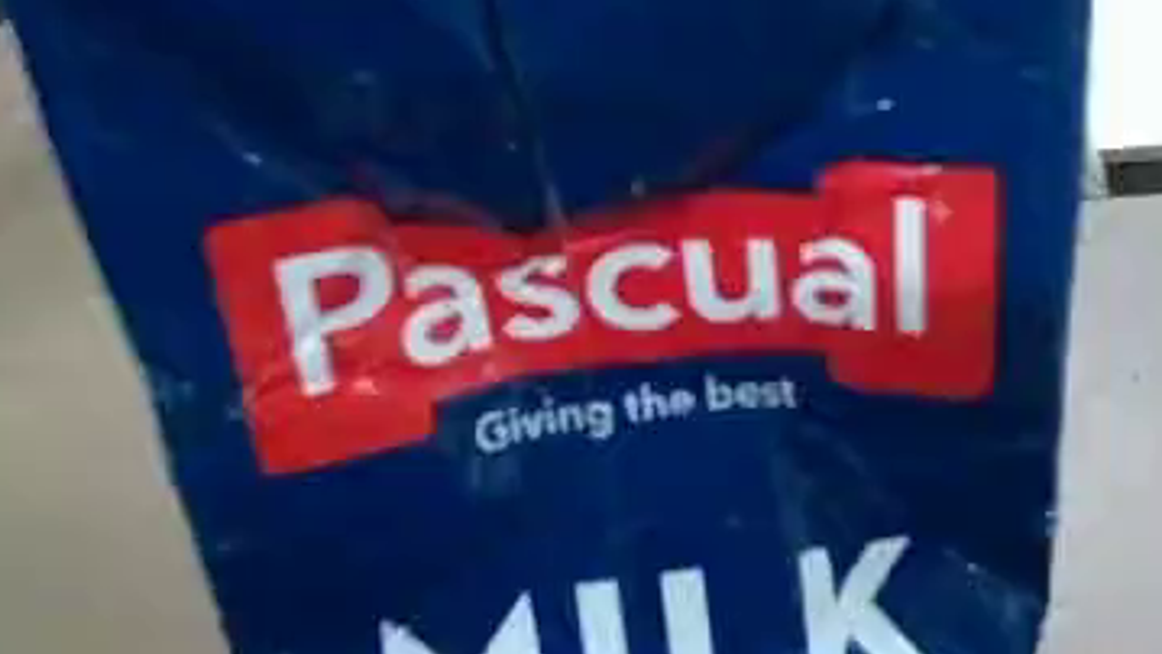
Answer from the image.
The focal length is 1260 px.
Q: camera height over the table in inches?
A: Roughly 13 inches.
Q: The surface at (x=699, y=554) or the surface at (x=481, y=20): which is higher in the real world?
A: The surface at (x=481, y=20).
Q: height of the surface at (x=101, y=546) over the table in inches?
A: Roughly 0 inches.
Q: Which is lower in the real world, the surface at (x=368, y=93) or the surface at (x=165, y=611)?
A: The surface at (x=165, y=611).
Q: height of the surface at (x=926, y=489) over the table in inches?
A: Roughly 10 inches.
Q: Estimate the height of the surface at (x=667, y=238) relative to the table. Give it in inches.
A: Roughly 11 inches.
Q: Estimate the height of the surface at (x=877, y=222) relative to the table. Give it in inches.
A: Roughly 11 inches.
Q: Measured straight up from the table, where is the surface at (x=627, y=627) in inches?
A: Roughly 10 inches.
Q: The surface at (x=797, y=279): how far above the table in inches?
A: Roughly 11 inches.
